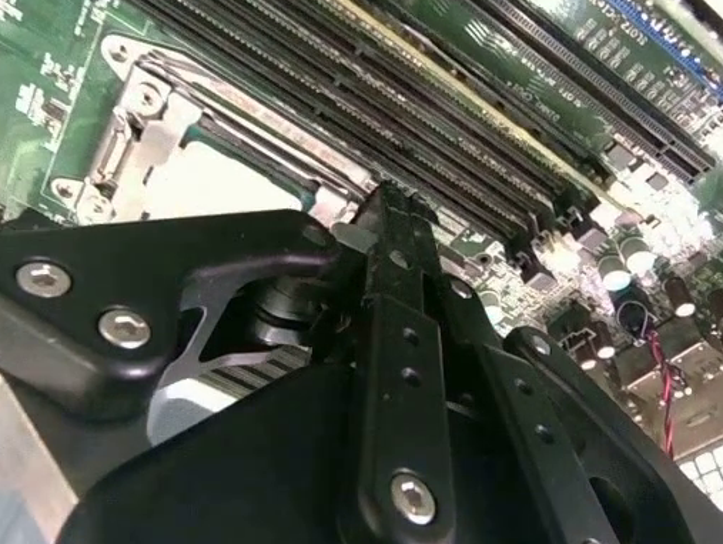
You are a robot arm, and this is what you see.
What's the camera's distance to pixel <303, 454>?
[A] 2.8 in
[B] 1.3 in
A
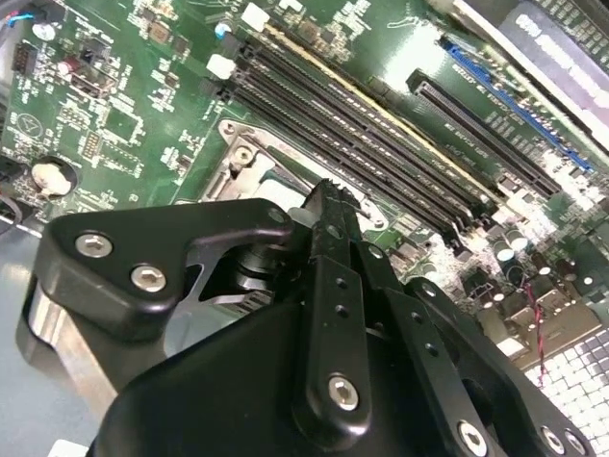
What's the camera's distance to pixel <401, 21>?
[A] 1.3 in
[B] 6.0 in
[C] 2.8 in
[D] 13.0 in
B
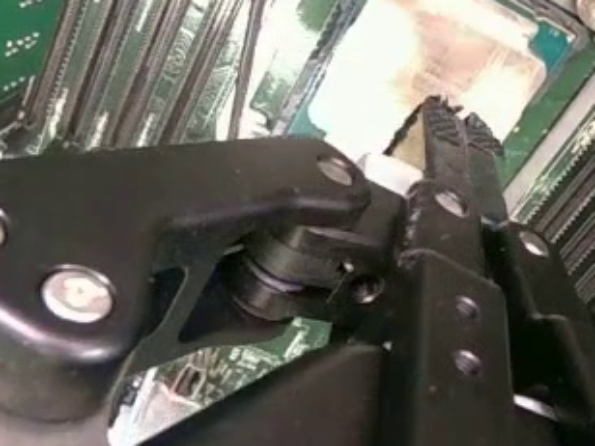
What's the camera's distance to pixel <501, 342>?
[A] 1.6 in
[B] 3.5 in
B
